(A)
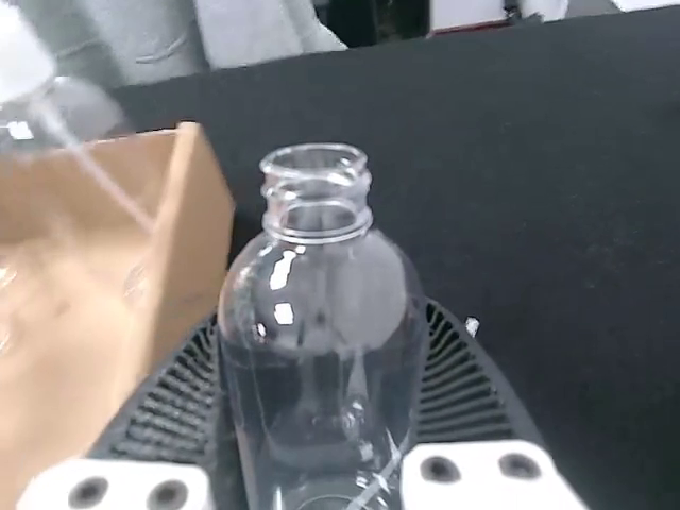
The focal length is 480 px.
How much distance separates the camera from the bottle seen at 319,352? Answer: The bottle seen at 319,352 sits about 9.8 centimeters away.
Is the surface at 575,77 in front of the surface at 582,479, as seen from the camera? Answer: No
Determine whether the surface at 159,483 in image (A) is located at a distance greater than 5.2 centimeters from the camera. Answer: Yes
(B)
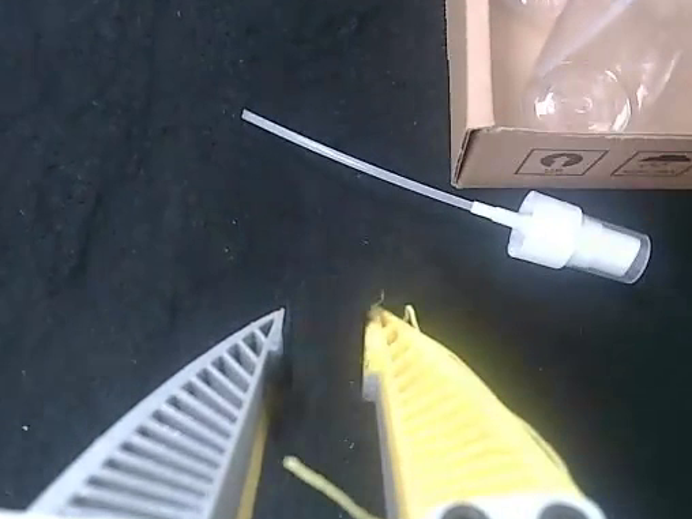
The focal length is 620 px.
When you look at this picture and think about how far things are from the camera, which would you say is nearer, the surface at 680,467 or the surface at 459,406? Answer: The surface at 459,406 is closer.
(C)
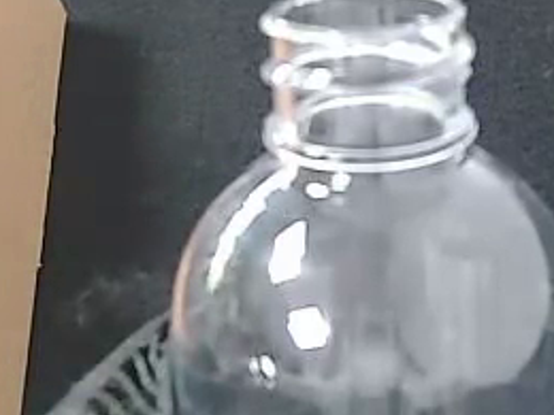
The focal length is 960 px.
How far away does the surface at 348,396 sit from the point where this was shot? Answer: About 10.8 centimeters from the camera.
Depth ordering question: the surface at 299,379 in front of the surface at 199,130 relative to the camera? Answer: Yes
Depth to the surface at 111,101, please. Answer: Around 28.9 centimeters.
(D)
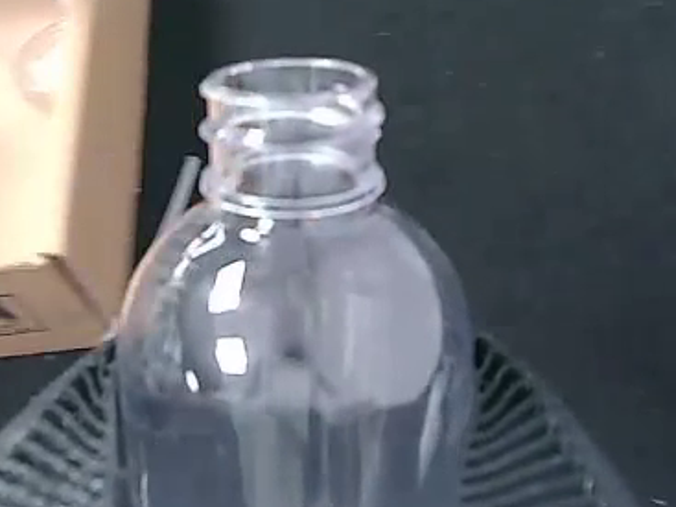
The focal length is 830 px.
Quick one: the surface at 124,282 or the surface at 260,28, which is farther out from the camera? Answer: That's the surface at 260,28.
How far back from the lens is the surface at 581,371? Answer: Maybe 20.8 centimeters.
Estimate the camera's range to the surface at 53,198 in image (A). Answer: Roughly 22.7 centimeters.
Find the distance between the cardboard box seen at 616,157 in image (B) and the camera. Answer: It's about 18.9 centimeters away.
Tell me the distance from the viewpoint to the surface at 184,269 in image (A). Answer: The surface at 184,269 in image (A) sits about 16.4 centimeters away.
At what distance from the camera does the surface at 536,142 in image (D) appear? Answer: 23.6 centimeters from the camera.
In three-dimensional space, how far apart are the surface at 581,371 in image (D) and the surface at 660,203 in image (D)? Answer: approx 5.1 centimeters
